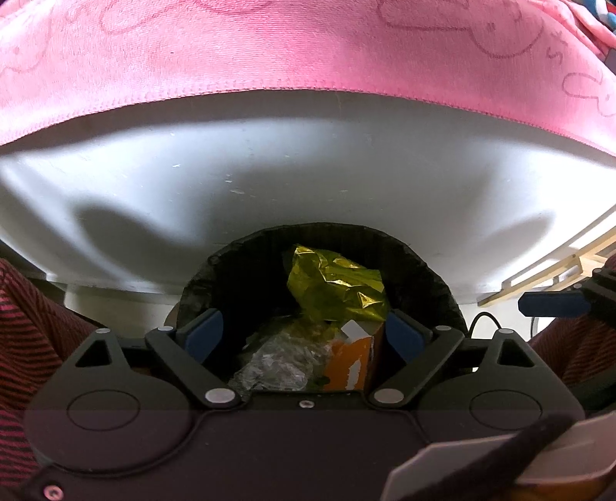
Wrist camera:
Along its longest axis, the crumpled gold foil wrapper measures 122 mm.
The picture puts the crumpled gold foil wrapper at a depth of 303 mm.
